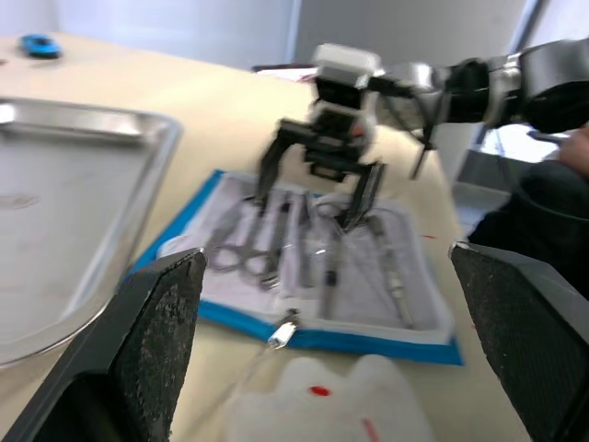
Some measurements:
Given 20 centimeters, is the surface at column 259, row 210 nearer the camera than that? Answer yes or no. No.
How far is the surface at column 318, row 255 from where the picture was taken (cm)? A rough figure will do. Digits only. 25
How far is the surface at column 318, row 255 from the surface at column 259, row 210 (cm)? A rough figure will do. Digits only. 6
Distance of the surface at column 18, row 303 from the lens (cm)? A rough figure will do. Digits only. 19
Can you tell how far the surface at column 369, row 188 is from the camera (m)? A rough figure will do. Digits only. 0.29
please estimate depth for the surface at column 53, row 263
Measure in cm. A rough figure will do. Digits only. 22
